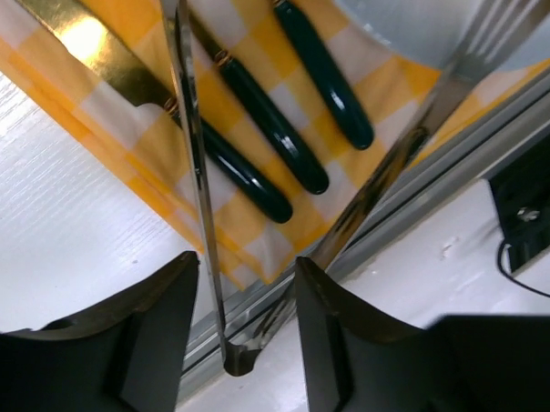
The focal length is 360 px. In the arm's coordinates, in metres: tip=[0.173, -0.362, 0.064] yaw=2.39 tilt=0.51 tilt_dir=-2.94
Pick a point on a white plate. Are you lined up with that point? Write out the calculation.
White plate: at (423, 31)
Going straight down, the gripper lands at: (221, 217)
Gap right in the image ≈ 0.076 m
Gap up in the image ≈ 0.086 m
Image right, in the arm's axes = (cos(yaw), sin(yaw)) = (cos(2.39), sin(2.39)) = (-0.731, 0.683)
Image up, in the arm's axes = (-sin(yaw), cos(yaw)) = (-0.683, -0.731)
Move = gap right × image right + gap up × image up = 0.076 × (-0.731, 0.683) + 0.086 × (-0.683, -0.731) = (-0.114, -0.011) m
New position = tip + move = (0.173, -0.362) + (-0.114, -0.011) = (0.059, -0.373) m
Length of the move = √((-0.114)² + (-0.011)²) = 0.115 m
Lined up (within 0.02 m)? 0.115 ≥ 0.02, so no
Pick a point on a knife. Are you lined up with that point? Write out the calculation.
Knife: at (288, 143)
Going straight down, the gripper lands at: (221, 217)
Gap right in the image ≈ 0.035 m
Gap up in the image ≈ 0.038 m
Image right, in the arm's axes = (cos(yaw), sin(yaw)) = (cos(2.39), sin(2.39)) = (-0.731, 0.683)
Image up, in the arm's axes = (-sin(yaw), cos(yaw)) = (-0.683, -0.731)
Move = gap right × image right + gap up × image up = 0.035 × (-0.731, 0.683) + 0.038 × (-0.683, -0.731) = (-0.052, -0.004) m
New position = tip + move = (0.173, -0.362) + (-0.052, -0.004) = (0.121, -0.366) m
Length of the move = √((-0.052)² + (-0.004)²) = 0.052 m
Lined up (within 0.02 m)? 0.052 ≥ 0.02, so no
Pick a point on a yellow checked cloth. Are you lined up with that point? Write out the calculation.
Yellow checked cloth: at (136, 141)
Going straight down, the gripper lands at: (221, 217)
Gap right in the image ≈ -0.036 m
Gap up in the image ≈ 0.043 m
Image right, in the arm's axes = (cos(yaw), sin(yaw)) = (cos(2.39), sin(2.39)) = (-0.731, 0.683)
Image up, in the arm's axes = (-sin(yaw), cos(yaw)) = (-0.683, -0.731)
Move = gap right × image right + gap up × image up = -0.036 × (-0.731, 0.683) + 0.043 × (-0.683, -0.731) = (-0.003, -0.056) m
New position = tip + move = (0.173, -0.362) + (-0.003, -0.056) = (0.170, -0.418) m
Length of the move = √((-0.003)² + (-0.056)²) = 0.056 m
Lined up (within 0.02 m)? 0.056 ≥ 0.02, so no
